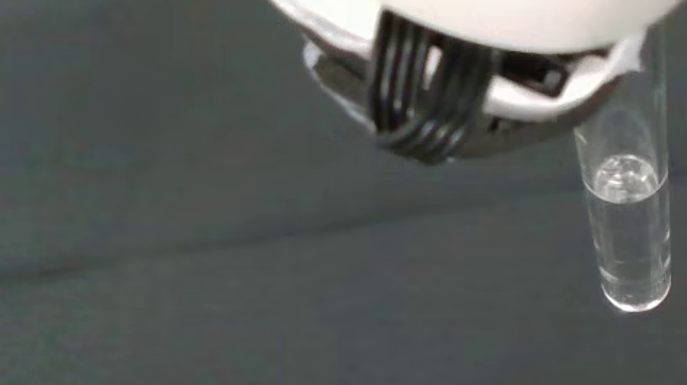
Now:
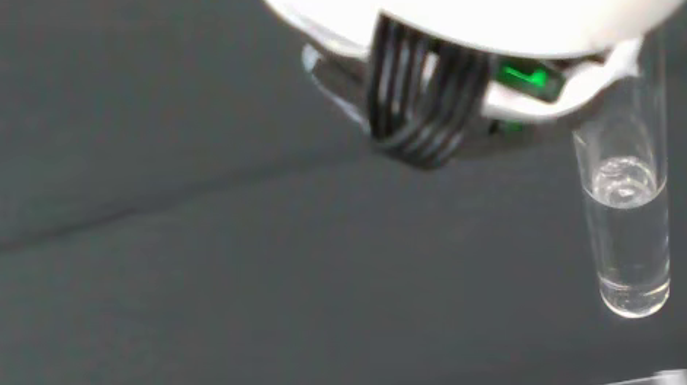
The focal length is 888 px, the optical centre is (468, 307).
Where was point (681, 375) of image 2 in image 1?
out of view
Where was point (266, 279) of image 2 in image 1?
[566, 284]
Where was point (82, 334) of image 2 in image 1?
[399, 312]
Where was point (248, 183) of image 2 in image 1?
[554, 193]
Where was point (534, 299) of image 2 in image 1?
out of view
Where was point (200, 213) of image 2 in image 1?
[508, 217]
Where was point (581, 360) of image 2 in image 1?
out of view
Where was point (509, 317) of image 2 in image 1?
out of view
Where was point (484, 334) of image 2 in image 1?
out of view
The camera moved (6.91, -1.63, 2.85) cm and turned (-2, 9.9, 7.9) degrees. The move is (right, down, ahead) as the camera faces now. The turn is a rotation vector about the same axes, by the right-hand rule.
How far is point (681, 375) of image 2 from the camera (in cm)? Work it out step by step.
Match in image 1: out of view, so can't triangulate
Depth ~ 40.5 cm
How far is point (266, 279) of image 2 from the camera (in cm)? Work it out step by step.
Match in image 1: (566, 284)
Lens distortion: small
With the camera's turn undone = (566, 284) rotated by (2, -9.9, -7.9) degrees = (406, 250)
Shift in x = 406 - 266 = 140 px
Pixels from centre = 406 - 468 = -62 px
Depth = (focal length * move right - pixels from centre * move ahead) / shift = (888 * 6.91 - (-62) * 2.85) / 140 = (6136.08 - (-176.7)) / 140 = 6312.78 / 140 = 45.1 cm
